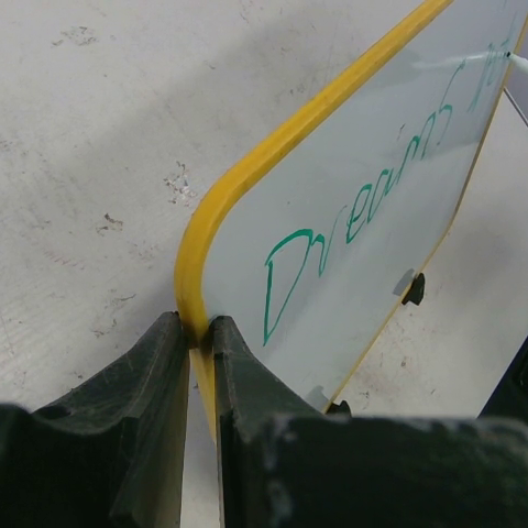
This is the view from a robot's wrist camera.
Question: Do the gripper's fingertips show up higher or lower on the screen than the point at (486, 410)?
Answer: higher

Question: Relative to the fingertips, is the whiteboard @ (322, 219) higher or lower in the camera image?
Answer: higher

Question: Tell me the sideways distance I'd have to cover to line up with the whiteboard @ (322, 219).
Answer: right: 4.7 cm

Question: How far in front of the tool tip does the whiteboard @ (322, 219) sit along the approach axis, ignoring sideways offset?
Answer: about 5.4 cm

